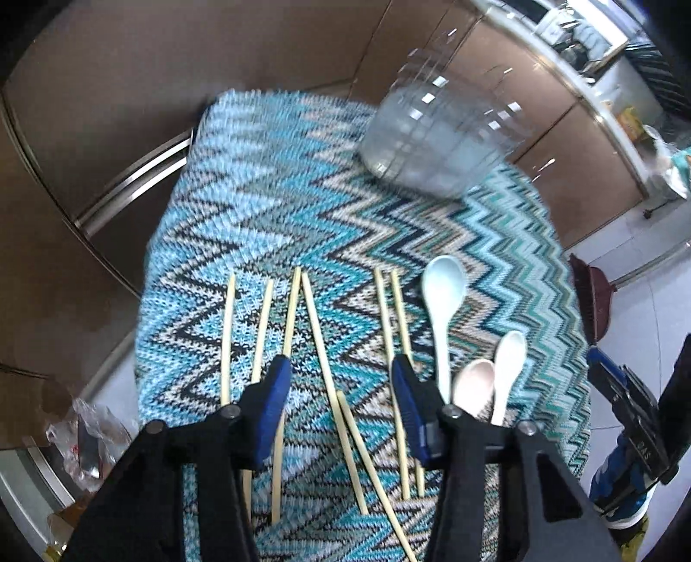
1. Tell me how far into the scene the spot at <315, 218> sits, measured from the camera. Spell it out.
twenty-two centimetres
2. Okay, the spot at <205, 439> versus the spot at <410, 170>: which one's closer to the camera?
the spot at <205, 439>
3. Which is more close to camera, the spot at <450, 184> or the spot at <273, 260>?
the spot at <273, 260>
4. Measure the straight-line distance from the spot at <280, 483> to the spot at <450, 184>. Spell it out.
thirty-two centimetres
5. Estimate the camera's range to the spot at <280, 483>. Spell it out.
fourteen centimetres
